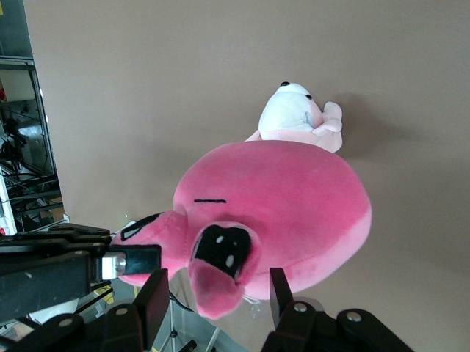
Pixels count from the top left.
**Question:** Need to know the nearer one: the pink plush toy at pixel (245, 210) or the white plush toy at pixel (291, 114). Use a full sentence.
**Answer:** Between the pink plush toy at pixel (245, 210) and the white plush toy at pixel (291, 114), the one more in the foreground is the pink plush toy.

